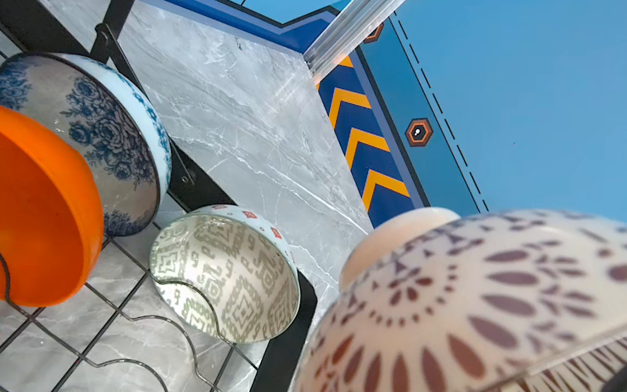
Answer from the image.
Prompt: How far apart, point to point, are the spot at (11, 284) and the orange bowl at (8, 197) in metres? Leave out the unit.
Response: 0.051

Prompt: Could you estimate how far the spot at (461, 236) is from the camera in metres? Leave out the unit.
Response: 0.083

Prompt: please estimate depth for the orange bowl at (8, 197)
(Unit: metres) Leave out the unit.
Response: 0.200

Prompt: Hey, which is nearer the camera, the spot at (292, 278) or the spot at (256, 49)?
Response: spot at (292, 278)

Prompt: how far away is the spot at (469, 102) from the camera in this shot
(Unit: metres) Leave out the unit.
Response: 0.573

